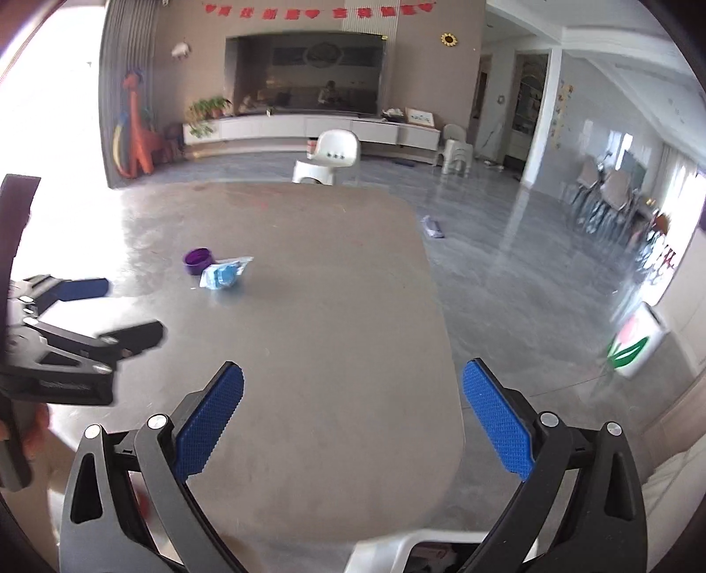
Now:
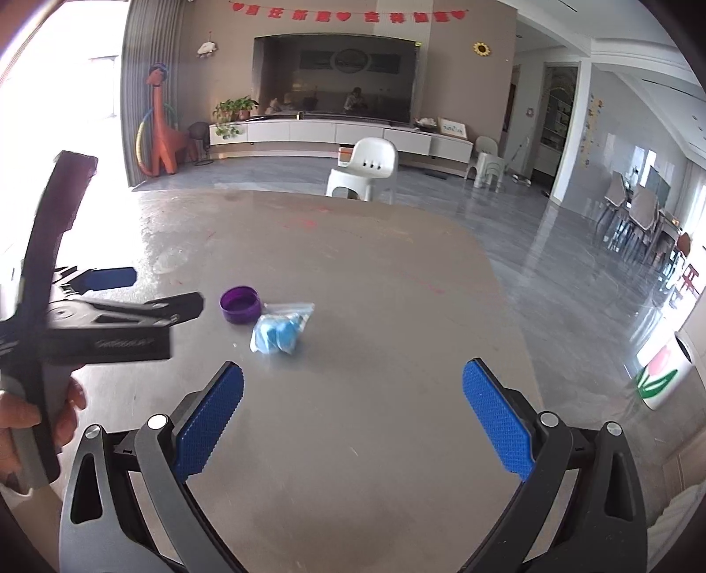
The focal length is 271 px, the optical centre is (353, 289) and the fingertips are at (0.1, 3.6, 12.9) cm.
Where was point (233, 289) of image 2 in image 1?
[196, 250]
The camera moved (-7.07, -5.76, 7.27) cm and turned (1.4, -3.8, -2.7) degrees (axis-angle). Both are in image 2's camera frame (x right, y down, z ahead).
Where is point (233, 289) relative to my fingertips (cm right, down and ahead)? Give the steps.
Match in image 1: (196, 250)
Lens distortion: too large to triangulate
Depth by eye: about 29.5 cm
Right of the camera: about -14.0 cm
Down from the camera: about 0.0 cm
From the fingertips = (right, down, depth) - fingertips = (-14.0, 0.0, 29.5) - (0.1, 3.6, 12.9) = (-14.1, -3.6, 16.6) cm
Between the fingers? no
